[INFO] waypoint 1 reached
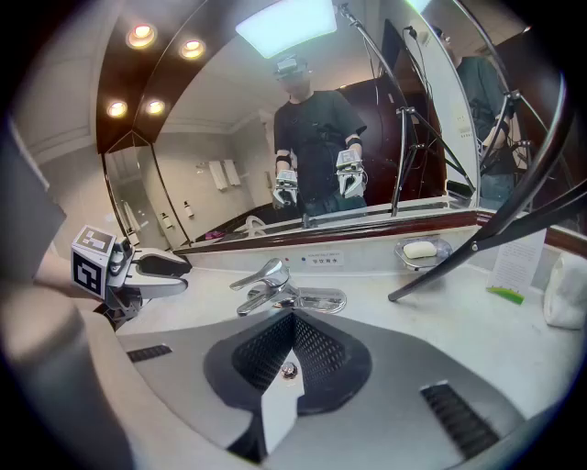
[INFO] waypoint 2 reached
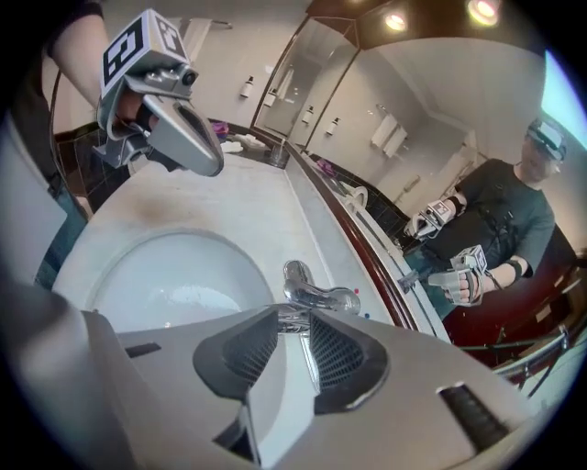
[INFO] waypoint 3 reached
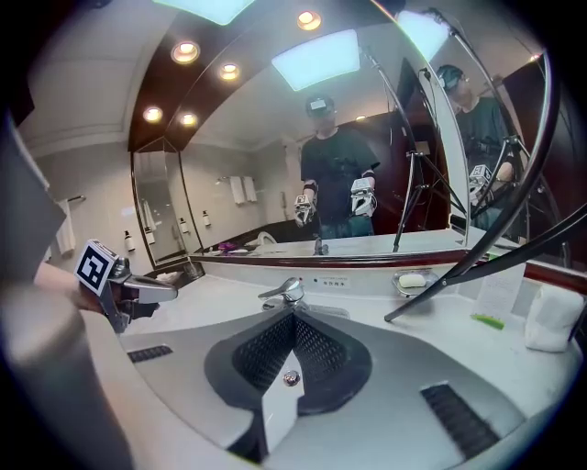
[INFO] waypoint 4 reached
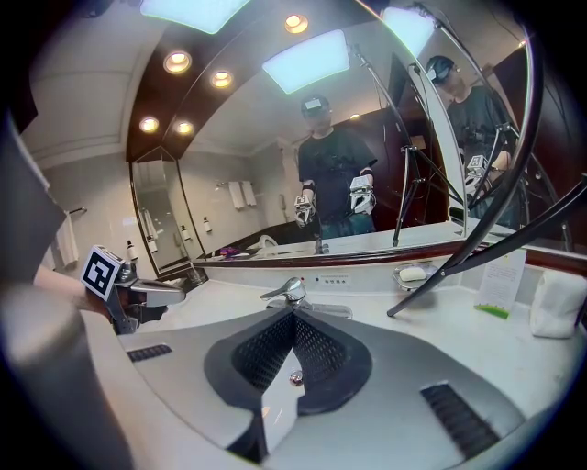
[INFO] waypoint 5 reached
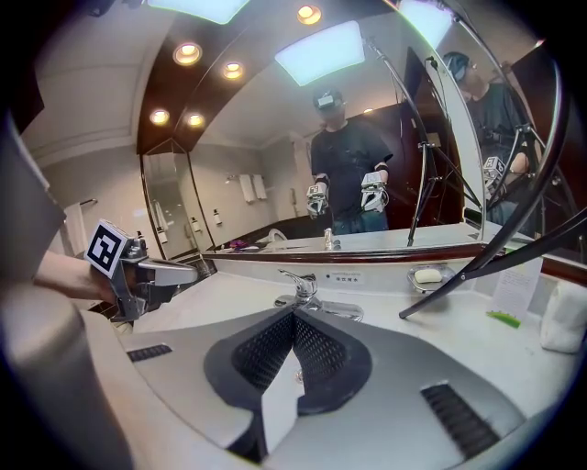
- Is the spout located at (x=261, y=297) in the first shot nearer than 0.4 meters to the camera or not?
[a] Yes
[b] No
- a
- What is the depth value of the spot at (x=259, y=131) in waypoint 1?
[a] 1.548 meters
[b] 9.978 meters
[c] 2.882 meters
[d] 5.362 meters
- a
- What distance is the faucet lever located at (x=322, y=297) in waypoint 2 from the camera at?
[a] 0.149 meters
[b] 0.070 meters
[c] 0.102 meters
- a
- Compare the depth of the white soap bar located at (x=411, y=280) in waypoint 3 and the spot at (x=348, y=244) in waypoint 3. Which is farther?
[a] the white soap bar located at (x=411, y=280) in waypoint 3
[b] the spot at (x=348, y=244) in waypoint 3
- b
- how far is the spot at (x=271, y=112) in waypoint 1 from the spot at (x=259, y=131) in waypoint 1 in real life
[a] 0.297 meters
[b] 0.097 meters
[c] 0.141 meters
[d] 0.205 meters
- a
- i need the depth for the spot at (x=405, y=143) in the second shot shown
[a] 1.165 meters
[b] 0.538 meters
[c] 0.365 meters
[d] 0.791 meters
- a
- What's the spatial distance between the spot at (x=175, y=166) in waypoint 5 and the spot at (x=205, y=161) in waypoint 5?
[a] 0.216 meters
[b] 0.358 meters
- b
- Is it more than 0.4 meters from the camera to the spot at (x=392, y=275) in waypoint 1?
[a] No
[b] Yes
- a
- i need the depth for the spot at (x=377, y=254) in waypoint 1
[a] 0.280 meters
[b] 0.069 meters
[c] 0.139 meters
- a
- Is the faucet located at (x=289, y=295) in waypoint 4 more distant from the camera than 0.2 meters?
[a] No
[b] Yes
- b
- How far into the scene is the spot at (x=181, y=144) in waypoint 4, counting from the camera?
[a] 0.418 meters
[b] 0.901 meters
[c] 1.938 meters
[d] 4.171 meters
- b
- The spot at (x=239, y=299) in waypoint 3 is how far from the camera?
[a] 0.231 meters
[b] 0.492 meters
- b
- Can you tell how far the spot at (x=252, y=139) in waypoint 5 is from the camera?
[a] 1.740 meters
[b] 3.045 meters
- a
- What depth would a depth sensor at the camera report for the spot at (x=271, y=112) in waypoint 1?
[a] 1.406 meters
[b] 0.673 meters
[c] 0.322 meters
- a
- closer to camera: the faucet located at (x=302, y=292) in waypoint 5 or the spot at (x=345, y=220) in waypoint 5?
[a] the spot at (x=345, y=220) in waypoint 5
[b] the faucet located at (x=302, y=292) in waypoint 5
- b
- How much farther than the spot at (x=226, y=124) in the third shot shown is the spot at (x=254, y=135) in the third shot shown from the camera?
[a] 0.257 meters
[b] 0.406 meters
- b
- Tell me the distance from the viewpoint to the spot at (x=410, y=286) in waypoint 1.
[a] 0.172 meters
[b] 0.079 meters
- a
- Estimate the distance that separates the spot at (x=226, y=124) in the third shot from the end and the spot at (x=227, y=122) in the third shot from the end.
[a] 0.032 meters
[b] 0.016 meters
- a
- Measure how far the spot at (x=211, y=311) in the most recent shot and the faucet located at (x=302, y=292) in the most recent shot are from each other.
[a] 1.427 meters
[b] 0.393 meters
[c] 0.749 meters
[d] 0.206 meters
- b
